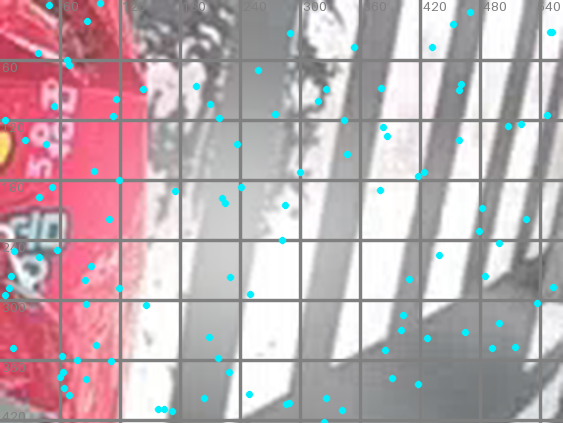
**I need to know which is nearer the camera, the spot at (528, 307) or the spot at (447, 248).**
spot at (447, 248)

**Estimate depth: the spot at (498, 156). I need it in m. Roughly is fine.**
4.4

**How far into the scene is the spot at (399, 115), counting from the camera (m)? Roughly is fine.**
3.2

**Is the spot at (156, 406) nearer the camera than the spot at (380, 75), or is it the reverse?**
spot at (156, 406)

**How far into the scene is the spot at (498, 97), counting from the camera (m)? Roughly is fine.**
4.2

